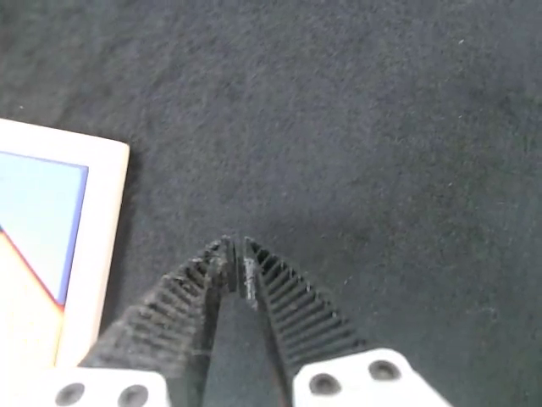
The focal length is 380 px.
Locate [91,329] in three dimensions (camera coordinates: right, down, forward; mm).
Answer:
(-65, 49, 143)

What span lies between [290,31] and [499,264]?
13.0 centimetres

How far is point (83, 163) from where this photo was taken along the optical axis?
0.143 meters

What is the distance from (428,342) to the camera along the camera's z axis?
0.159 metres

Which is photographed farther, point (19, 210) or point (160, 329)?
point (19, 210)

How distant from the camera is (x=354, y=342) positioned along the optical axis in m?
0.084

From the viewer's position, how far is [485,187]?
0.162 metres

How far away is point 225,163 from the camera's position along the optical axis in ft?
0.498

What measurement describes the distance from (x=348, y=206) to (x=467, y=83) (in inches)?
2.83

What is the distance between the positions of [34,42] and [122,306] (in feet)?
0.345

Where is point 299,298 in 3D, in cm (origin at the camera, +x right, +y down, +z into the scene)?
(0.8, 2.5, 9.6)

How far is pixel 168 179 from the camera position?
0.492 feet

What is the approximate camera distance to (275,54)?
15.4cm

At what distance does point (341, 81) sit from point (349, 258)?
0.072 m

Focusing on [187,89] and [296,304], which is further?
[187,89]

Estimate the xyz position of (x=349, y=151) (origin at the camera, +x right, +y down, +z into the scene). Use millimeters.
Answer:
(34, -18, 156)

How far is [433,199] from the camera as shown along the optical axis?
16.0 centimetres

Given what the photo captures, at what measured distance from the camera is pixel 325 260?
156 millimetres

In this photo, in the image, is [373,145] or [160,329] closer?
[160,329]

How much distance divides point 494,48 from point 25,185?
0.635 feet
